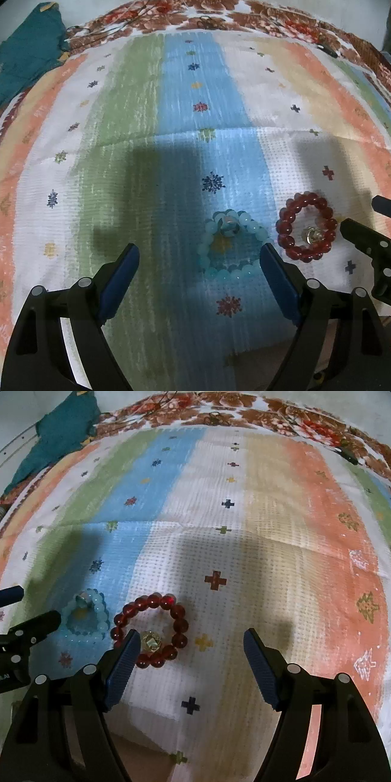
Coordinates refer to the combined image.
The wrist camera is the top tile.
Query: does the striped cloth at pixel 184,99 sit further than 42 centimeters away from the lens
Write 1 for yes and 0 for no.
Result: 0
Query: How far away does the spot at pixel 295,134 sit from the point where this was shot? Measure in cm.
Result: 20.1 centimeters
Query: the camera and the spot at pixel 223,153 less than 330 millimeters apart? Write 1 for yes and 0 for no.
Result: 1
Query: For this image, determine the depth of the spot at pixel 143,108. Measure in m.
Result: 0.225 meters
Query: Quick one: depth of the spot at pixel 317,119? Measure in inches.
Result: 8.5 inches
